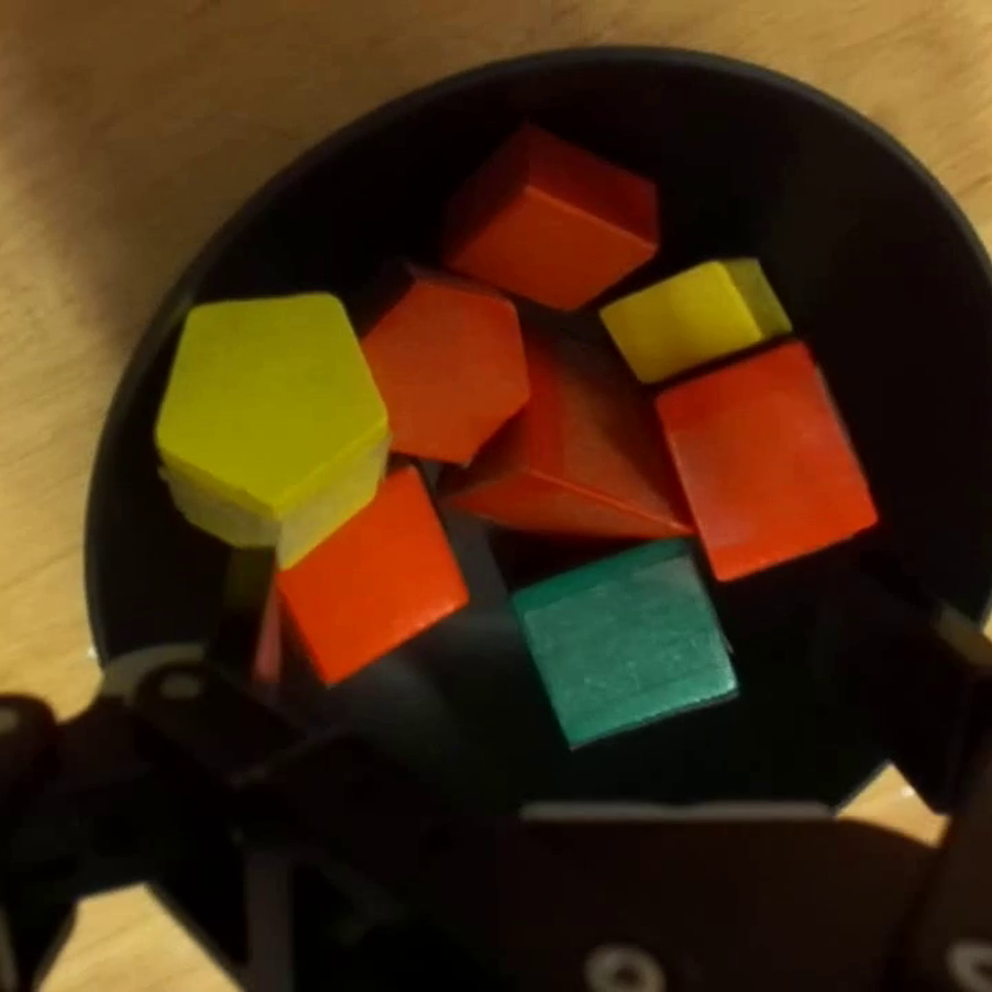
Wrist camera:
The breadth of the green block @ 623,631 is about 3.9 cm.
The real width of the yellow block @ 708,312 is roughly 1.9 cm.
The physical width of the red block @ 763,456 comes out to 3.2 cm.
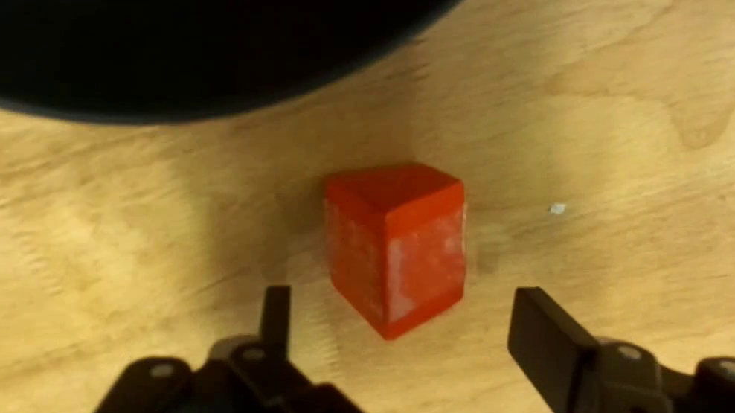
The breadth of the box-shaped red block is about 4.3 cm.
